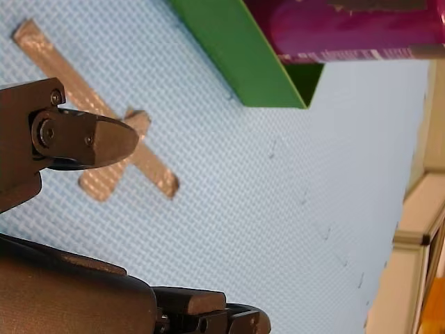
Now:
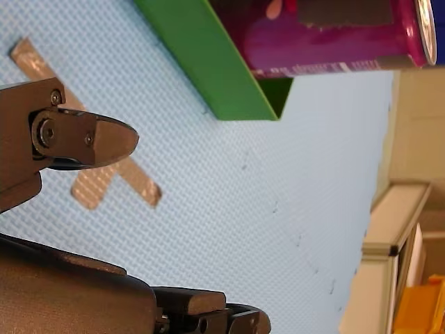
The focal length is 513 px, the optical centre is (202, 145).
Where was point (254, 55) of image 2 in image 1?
[280, 39]
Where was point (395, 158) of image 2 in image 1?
[430, 146]
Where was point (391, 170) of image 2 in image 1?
[426, 157]
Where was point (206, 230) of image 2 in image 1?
[227, 223]
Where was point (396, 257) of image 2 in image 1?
[428, 246]
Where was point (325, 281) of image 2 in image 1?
[354, 275]
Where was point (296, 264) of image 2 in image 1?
[324, 258]
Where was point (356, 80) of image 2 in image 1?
[391, 67]
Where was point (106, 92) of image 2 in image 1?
[120, 75]
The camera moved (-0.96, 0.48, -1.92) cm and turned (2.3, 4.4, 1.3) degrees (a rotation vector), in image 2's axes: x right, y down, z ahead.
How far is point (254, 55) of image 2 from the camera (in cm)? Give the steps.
Match in image 1: (280, 39)
Lens distortion: too large to triangulate
Depth ~ 28.6 cm
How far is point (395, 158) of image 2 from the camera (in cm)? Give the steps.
Match in image 1: (430, 146)
Lens distortion: too large to triangulate
Depth ~ 175.7 cm
